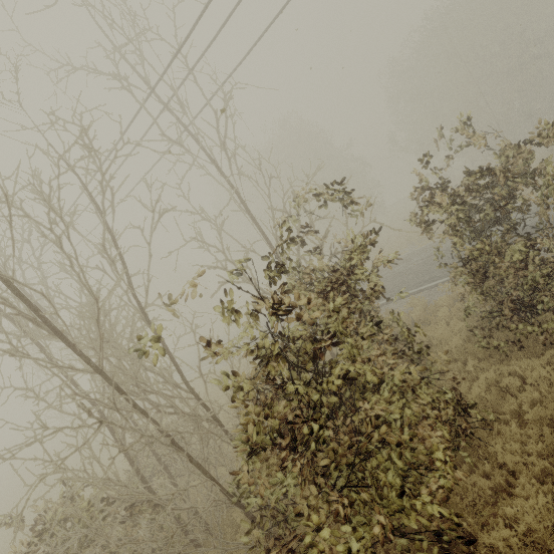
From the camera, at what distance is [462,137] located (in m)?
31.9

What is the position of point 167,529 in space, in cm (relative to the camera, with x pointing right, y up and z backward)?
(-251, -580, -757)

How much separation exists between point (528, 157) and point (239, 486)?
8.36m

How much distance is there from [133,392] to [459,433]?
6.14m

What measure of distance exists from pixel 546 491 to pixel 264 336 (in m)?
5.13

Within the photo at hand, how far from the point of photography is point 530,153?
18.3ft

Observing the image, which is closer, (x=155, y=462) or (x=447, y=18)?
(x=155, y=462)

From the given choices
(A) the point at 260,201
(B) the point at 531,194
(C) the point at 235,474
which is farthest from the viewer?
(A) the point at 260,201

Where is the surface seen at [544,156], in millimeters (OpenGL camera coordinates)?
(19970, 9036, -22976)

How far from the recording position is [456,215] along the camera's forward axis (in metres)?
6.29

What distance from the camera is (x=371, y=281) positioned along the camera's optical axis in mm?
5035

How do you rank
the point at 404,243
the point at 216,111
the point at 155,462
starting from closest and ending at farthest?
1. the point at 155,462
2. the point at 216,111
3. the point at 404,243

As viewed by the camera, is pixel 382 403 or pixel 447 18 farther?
pixel 447 18

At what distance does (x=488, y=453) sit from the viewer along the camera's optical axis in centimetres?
576

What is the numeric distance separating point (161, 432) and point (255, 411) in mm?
3264

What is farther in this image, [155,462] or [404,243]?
[404,243]

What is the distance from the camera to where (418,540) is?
179 inches

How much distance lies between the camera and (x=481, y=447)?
5.77 meters

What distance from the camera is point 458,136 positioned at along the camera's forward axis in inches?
1254

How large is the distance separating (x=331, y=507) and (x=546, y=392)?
517 cm
